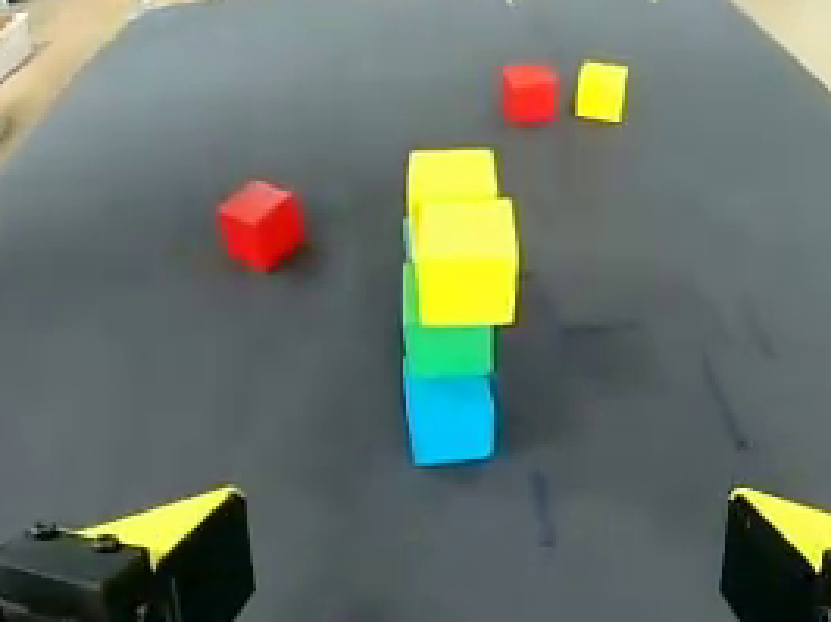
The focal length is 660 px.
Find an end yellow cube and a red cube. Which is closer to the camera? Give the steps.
End yellow cube: at (438, 173), depth ≈ 22.9 cm
Red cube: at (263, 214), depth ≈ 30.7 cm
Depths: 22.9 < 30.7
Answer: end yellow cube
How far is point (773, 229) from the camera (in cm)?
35.8
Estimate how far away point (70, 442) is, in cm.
23.4
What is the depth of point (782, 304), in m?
0.310
